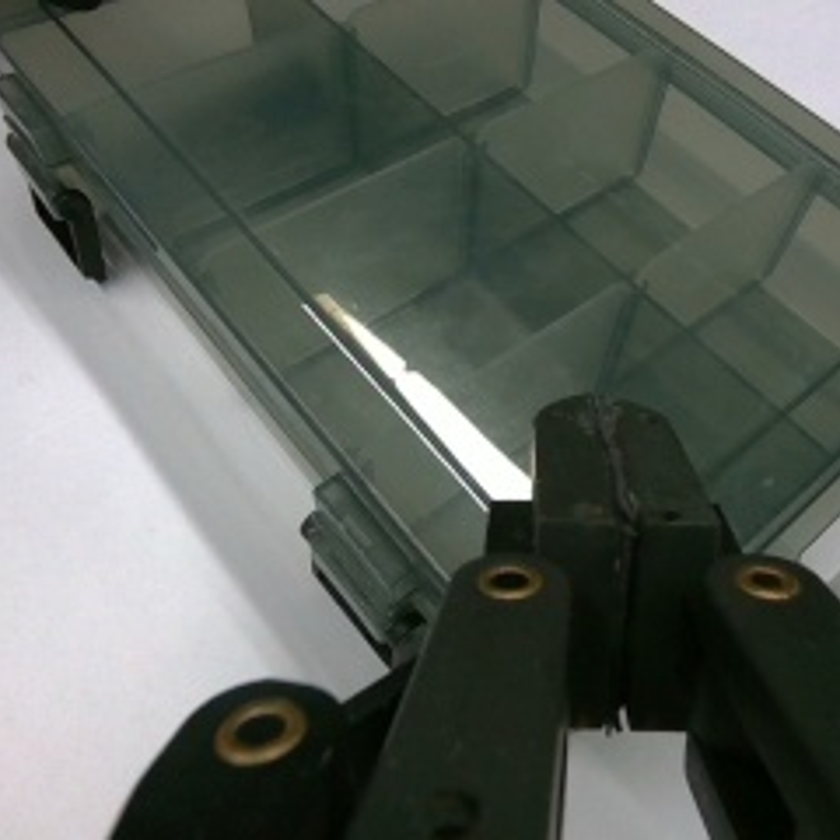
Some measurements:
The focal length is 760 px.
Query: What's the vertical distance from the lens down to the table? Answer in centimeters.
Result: The camera is 14.8 centimetres above the table.
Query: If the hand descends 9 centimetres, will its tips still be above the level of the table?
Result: no
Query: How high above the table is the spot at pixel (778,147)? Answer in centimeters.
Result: Relative to the table, the height of the spot at pixel (778,147) is 3.6 centimetres.
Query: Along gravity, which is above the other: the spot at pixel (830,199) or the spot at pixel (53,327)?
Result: Of the spot at pixel (830,199) and the spot at pixel (53,327), the spot at pixel (830,199) is higher.
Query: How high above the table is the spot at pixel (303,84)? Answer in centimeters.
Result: The spot at pixel (303,84) is 2.9 centimetres above the table.
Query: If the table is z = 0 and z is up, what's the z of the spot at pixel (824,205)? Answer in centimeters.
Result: Measured up from the table, the spot at pixel (824,205) is at 3.2 centimetres.
